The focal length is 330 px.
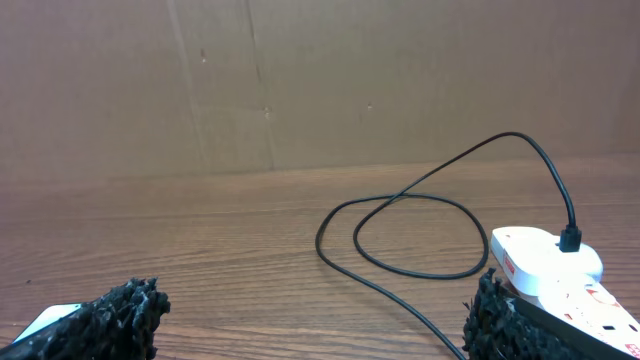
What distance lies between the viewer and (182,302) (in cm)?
35.4

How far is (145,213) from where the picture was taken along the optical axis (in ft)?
1.795

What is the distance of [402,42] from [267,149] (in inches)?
12.26

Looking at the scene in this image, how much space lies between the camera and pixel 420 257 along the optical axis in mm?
379

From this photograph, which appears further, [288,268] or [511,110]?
[511,110]

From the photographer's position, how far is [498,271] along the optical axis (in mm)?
346

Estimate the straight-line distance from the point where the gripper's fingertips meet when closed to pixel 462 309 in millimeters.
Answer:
270

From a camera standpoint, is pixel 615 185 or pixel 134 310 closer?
pixel 134 310

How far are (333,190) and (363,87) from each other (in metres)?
0.191

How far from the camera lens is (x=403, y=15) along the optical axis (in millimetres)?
522

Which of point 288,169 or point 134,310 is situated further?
point 288,169

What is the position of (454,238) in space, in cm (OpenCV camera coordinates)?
(17.2, 7.5, 40.5)

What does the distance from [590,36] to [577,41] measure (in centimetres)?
1.8

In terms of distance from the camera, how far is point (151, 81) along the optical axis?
2.012ft

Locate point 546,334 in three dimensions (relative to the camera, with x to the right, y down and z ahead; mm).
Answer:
(47, 32, 66)

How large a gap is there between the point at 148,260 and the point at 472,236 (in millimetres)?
419

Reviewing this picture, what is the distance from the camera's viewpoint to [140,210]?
0.560m

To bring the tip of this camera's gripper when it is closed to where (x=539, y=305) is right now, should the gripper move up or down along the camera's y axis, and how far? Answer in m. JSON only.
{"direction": "down", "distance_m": 0.076}

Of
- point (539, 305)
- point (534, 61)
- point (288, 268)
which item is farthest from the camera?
point (534, 61)

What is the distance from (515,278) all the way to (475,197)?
8.35 inches

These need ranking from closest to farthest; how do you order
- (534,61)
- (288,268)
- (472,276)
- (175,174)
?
(472,276) < (288,268) < (534,61) < (175,174)

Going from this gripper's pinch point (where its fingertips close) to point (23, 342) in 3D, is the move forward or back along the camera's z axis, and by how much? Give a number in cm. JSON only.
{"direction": "back", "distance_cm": 3.7}

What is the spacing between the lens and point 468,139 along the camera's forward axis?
59.0 cm

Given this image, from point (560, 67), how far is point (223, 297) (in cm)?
61.5

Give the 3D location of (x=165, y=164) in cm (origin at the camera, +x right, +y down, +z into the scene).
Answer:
(-31.8, -3.0, 68.0)

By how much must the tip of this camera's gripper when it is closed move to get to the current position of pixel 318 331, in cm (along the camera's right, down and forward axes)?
(0.2, 10.8, 20.8)

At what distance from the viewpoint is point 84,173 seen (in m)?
0.712
